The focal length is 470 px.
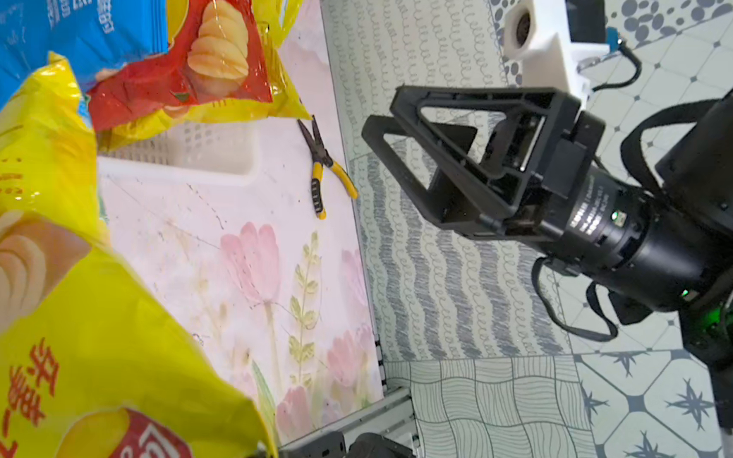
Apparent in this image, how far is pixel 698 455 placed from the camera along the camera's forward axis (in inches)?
25.45

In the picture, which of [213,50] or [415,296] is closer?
[213,50]

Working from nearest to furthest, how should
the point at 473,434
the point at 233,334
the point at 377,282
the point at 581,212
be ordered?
1. the point at 581,212
2. the point at 233,334
3. the point at 473,434
4. the point at 377,282

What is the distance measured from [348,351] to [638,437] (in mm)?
369

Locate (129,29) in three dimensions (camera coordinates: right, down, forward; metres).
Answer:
(-0.147, -0.116, 0.268)

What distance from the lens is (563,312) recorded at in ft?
2.35

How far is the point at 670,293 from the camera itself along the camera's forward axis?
30.9 centimetres

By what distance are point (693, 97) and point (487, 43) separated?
0.26m

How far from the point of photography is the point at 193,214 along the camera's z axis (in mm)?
527

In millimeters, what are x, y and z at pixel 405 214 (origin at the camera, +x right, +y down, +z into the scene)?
(57, -24, 844)

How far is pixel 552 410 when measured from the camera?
725 millimetres

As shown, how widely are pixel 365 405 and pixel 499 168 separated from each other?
0.54 m

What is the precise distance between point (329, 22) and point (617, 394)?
738 millimetres

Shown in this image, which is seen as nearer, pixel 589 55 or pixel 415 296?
pixel 589 55

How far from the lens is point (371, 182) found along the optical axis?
879mm

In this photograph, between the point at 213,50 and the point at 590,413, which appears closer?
the point at 213,50

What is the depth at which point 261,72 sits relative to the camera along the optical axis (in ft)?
1.25

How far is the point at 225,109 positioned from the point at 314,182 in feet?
0.97

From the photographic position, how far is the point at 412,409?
2.725ft

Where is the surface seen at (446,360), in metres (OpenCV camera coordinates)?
(0.118, 0.196, 0.803)

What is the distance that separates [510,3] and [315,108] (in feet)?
1.06

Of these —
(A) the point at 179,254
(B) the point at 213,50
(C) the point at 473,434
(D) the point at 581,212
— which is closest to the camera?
(D) the point at 581,212

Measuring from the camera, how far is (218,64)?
1.177 ft
